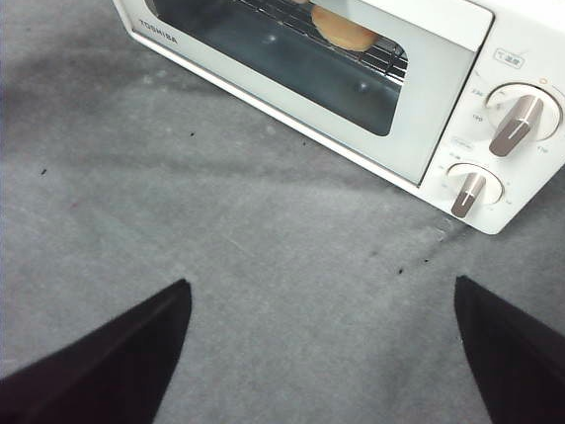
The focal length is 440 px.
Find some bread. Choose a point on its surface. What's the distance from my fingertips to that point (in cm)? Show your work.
Where the fingertips would meet: pixel (326, 292), depth ≈ 12.3 cm
Bread: pixel (340, 31), depth ≈ 28.9 cm
Forward = object depth − fingertip depth = 28.9 − 12.3 = 16.6 cm
Right of the fingertips ≈ 1.0 cm
Down from the fingertips ≈ -13.0 cm
Distance = √(forward² + right² + down²) = √(16.6² + 1.0² + (-13.0)²) = 21.1 cm
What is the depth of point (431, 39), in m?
0.227
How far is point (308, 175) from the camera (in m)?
0.381
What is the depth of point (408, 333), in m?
0.321
